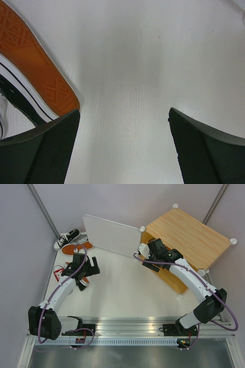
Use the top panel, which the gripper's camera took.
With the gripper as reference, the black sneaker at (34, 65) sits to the left.
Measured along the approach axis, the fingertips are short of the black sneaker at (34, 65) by 8.3 centimeters.
